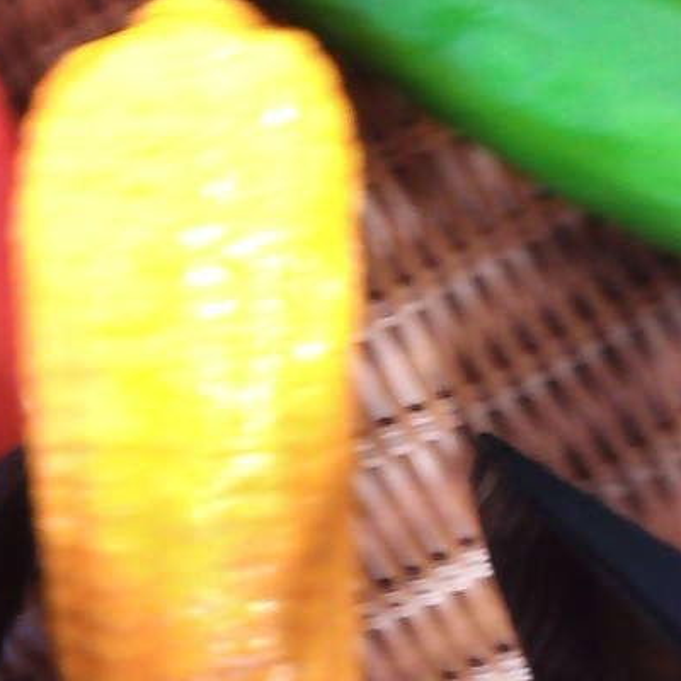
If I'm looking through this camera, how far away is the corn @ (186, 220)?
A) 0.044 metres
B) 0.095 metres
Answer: B
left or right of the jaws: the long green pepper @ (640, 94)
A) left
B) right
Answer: B
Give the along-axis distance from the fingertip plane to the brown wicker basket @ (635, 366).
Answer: 0.014 metres
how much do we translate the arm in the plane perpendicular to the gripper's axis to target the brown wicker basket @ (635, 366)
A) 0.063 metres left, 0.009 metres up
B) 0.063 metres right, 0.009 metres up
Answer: B
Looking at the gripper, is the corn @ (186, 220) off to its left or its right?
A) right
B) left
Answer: B
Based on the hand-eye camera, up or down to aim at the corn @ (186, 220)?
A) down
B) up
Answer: B
